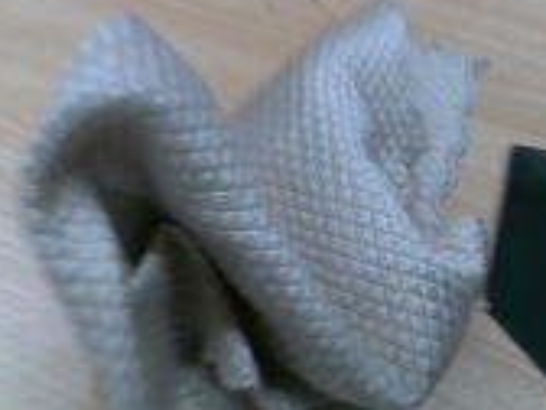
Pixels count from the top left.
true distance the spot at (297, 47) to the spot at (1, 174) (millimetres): 88
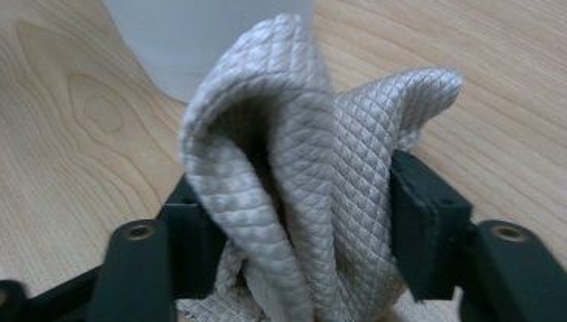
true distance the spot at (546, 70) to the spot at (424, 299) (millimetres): 129
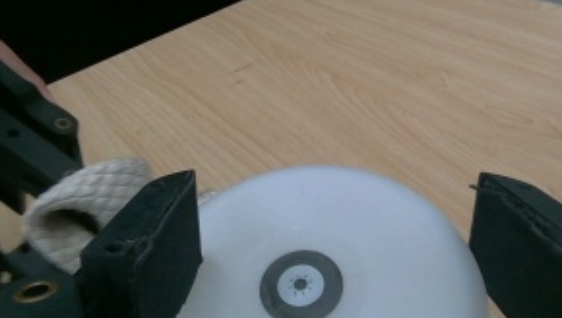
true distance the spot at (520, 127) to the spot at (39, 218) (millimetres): 298
